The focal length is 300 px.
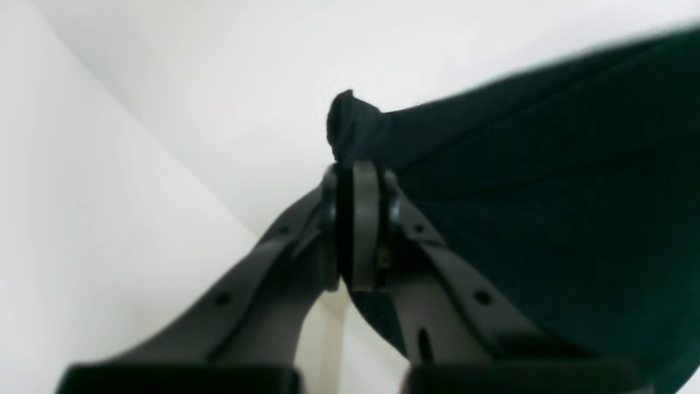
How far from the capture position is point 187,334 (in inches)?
2.12

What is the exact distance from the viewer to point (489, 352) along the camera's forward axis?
51mm

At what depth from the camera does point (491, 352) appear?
5.0 centimetres

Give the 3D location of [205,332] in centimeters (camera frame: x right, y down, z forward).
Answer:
(-2.8, 2.4, 5.4)

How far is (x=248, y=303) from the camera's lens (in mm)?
61

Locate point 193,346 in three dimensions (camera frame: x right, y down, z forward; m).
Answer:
(-0.028, 0.025, 0.051)

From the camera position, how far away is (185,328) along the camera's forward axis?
5.6 cm

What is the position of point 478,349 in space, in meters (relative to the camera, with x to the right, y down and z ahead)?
(0.022, 0.027, 0.053)

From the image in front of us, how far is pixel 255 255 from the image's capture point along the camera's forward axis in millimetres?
74

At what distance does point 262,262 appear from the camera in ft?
0.235

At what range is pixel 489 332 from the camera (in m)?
0.054

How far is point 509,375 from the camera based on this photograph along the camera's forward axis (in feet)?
0.134
